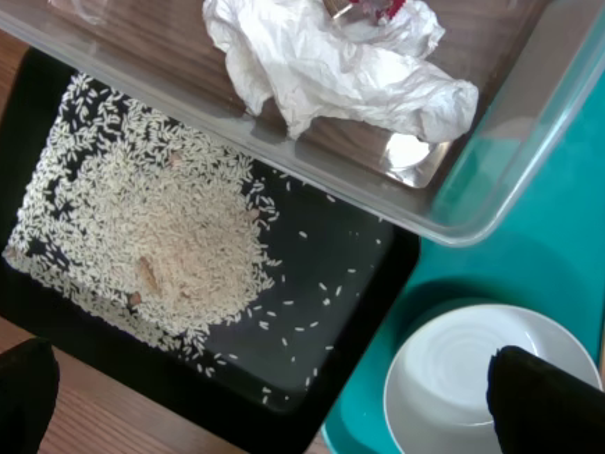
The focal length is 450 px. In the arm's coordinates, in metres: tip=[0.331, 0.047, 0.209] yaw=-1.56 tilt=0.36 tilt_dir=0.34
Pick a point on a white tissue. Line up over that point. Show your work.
White tissue: pixel (337, 71)
Going straight down, the gripper lands at: (313, 216)
Offset right in the picture: about 0.014 m
Offset up in the picture: about 0.087 m
Picture right, in the arm's axes = (cos(yaw), sin(yaw)) = (cos(-1.56), sin(-1.56)) = (0.011, -1.000)
Picture up, in the arm's axes = (-sin(yaw), cos(yaw)) = (1.000, 0.011)
Move = offset right * picture right + offset up * picture up = 0.014 * (0.011, -1.000) + 0.087 * (1.000, 0.011) = (0.087, -0.013) m
Target = tip + move = (0.331, 0.047) + (0.087, -0.013) = (0.418, 0.034) m
Distance to move = sqrt(0.087^2 + (-0.013)^2) = 0.088 m
Lined up already (within 0.02 m)? 0.088 >= 0.02, so no
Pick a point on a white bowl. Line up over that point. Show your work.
White bowl: pixel (438, 419)
Going straight down, the gripper lands at: (313, 216)
Offset right in the picture: about 0.090 m
Offset up in the picture: about -0.139 m
Picture right, in the arm's axes = (cos(yaw), sin(yaw)) = (cos(-1.56), sin(-1.56)) = (0.011, -1.000)
Picture up, in the arm's axes = (-sin(yaw), cos(yaw)) = (1.000, 0.011)
Move = offset right * picture right + offset up * picture up = 0.090 * (0.011, -1.000) + (-0.139) * (1.000, 0.011) = (-0.138, -0.092) m
Target = tip + move = (0.331, 0.047) + (-0.138, -0.092) = (0.193, -0.045) m
Distance to move = sqrt((-0.138)^2 + (-0.092)^2) = 0.166 m
Lined up already (within 0.02 m)? 0.166 >= 0.02, so no
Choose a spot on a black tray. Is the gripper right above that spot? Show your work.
Black tray: pixel (276, 426)
Going straight down, the gripper lands at: (313, 216)
Offset right in the picture: about -0.024 m
Offset up in the picture: about -0.153 m
Picture right, in the arm's axes = (cos(yaw), sin(yaw)) = (cos(-1.56), sin(-1.56)) = (0.011, -1.000)
Picture up, in the arm's axes = (-sin(yaw), cos(yaw)) = (1.000, 0.011)
Move = offset right * picture right + offset up * picture up = -0.024 * (0.011, -1.000) + (-0.153) * (1.000, 0.011) = (-0.153, 0.022) m
Target = tip + move = (0.331, 0.047) + (-0.153, 0.022) = (0.178, 0.069) m
Distance to move = sqrt((-0.153)^2 + 0.022^2) = 0.155 m
Lined up (within 0.02 m)? 0.155 >= 0.02, so no
